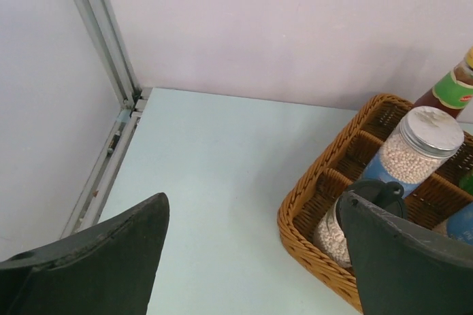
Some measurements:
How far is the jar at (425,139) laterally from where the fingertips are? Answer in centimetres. 16 cm to the right.
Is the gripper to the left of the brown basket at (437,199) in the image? Yes.
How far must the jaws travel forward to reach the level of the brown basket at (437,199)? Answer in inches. Around 5 in.
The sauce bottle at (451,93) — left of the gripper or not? No.
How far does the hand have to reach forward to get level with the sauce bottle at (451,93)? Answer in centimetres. Around 18 cm.
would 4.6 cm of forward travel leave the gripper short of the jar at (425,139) Yes.
